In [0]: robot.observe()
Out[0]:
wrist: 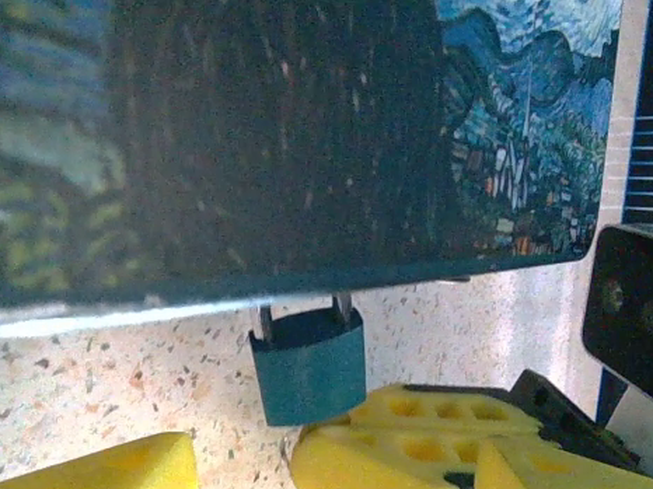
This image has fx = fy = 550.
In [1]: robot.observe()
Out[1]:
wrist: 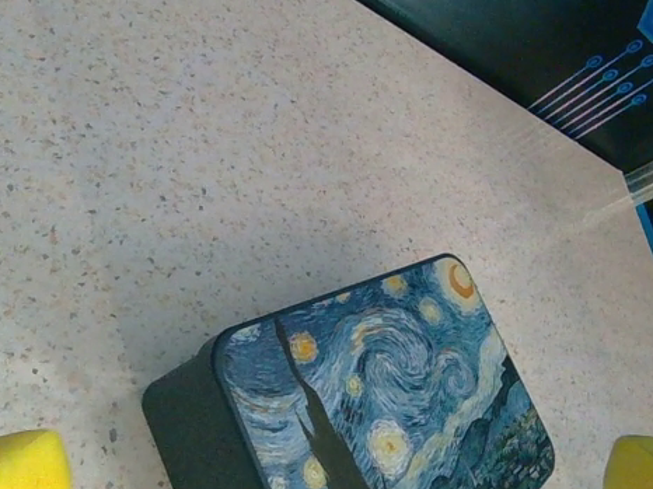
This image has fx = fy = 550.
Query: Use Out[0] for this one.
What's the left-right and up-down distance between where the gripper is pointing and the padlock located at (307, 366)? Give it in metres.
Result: left: 0.006 m / up: 0.001 m
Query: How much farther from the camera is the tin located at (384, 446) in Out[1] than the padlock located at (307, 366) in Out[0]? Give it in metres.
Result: 0.106 m
